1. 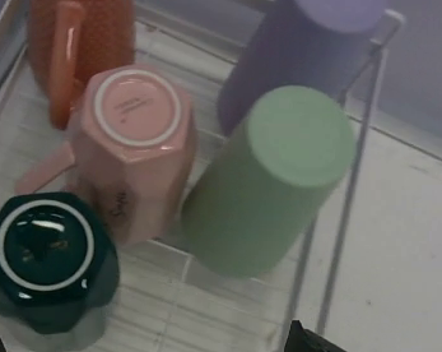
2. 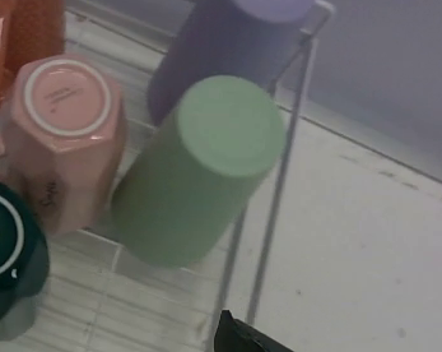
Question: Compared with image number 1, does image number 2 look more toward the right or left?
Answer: right

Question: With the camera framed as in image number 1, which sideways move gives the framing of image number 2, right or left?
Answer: right

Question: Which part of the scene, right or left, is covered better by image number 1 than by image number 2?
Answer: left

